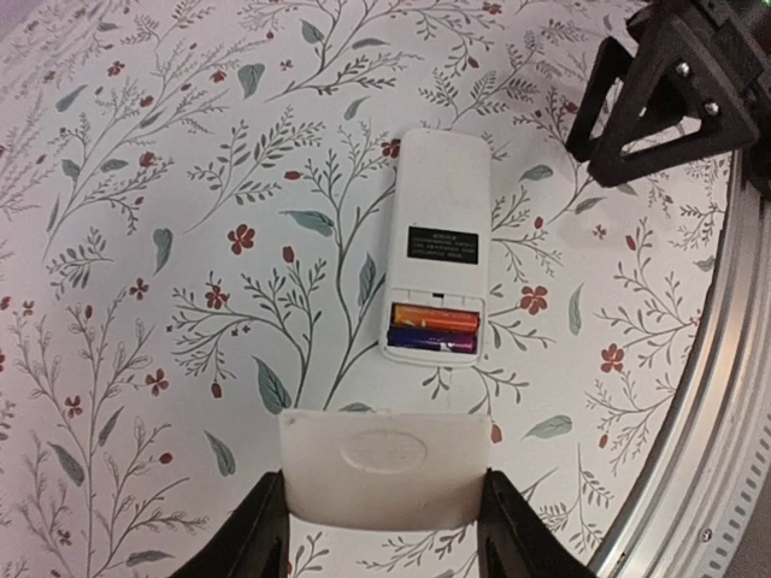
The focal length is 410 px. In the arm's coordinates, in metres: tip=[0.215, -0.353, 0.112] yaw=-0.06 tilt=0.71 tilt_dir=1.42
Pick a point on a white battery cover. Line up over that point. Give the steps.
White battery cover: pixel (386, 464)
Where the gripper would land: (383, 495)
Gap right in the image ~ 0.000 m
Gap up in the image ~ 0.010 m
Image right, in the arm's axes = (cos(yaw), sin(yaw)) = (cos(-0.06), sin(-0.06)) = (0.998, -0.060)
Image up, in the arm's axes = (-sin(yaw), cos(yaw)) = (0.060, 0.998)
Move = gap right * image right + gap up * image up = 0.000 * (0.998, -0.060) + 0.010 * (0.060, 0.998) = (0.001, 0.010) m
Target = tip + move = (0.215, -0.353) + (0.001, 0.010) = (0.216, -0.343) m
Length of the move = sqrt(0.001**2 + 0.010**2) = 0.010 m
Lined up before the move (within 0.02 m)? 0.010 < 0.02, so yes
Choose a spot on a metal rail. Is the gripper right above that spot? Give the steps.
Metal rail: pixel (723, 397)
Where the gripper would land: (383, 495)
Gap right in the image ~ 0.250 m
Gap up in the image ~ 0.005 m
Image right, in the arm's axes = (cos(yaw), sin(yaw)) = (cos(-0.06), sin(-0.06)) = (0.998, -0.060)
Image up, in the arm's axes = (-sin(yaw), cos(yaw)) = (0.060, 0.998)
Move = gap right * image right + gap up * image up = 0.250 * (0.998, -0.060) + 0.005 * (0.060, 0.998) = (0.250, -0.010) m
Target = tip + move = (0.215, -0.353) + (0.250, -0.010) = (0.465, -0.363) m
Length of the move = sqrt(0.250**2 + (-0.010)**2) = 0.250 m
Lined up (within 0.02 m)? 0.250 >= 0.02, so no
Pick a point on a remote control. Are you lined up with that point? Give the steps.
Remote control: pixel (440, 205)
Where the gripper would land: (383, 495)
Gap right in the image ~ 0.039 m
Gap up in the image ~ 0.126 m
Image right, in the arm's axes = (cos(yaw), sin(yaw)) = (cos(-0.06), sin(-0.06)) = (0.998, -0.060)
Image up, in the arm's axes = (-sin(yaw), cos(yaw)) = (0.060, 0.998)
Move = gap right * image right + gap up * image up = 0.039 * (0.998, -0.060) + 0.126 * (0.060, 0.998) = (0.046, 0.123) m
Target = tip + move = (0.215, -0.353) + (0.046, 0.123) = (0.261, -0.230) m
Length of the move = sqrt(0.046**2 + 0.123**2) = 0.131 m
Lined up (within 0.02 m)? 0.131 >= 0.02, so no
